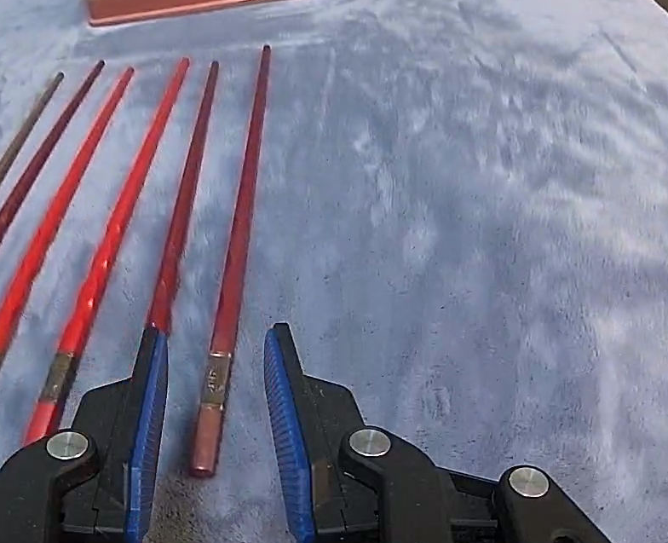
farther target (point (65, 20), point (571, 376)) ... Point (65, 20)
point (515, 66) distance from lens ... 26.7 centimeters
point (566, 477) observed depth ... 13.5 centimeters
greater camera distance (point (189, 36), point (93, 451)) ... Point (189, 36)
